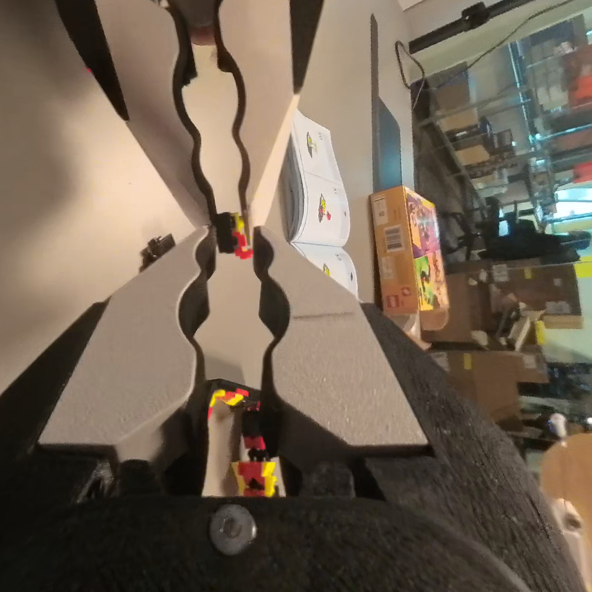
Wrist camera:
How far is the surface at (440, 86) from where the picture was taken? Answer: Approximately 3459mm.
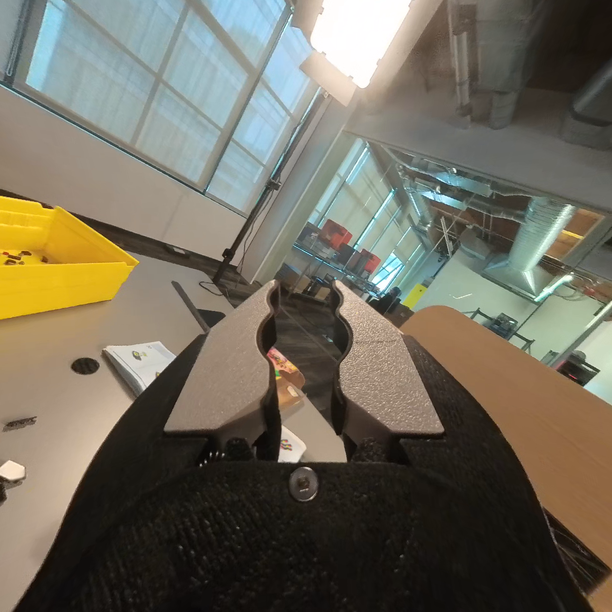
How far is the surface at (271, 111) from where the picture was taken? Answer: Approximately 3048mm.
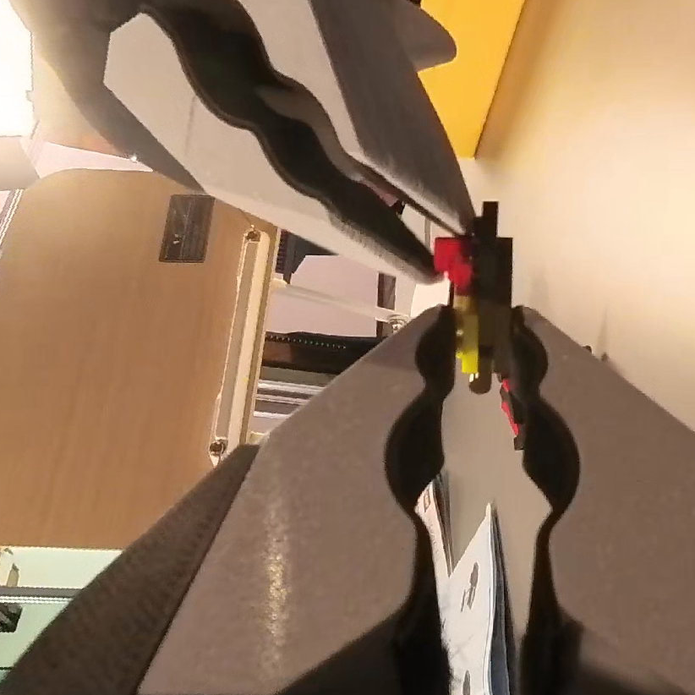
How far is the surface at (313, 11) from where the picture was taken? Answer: Approximately 135mm.
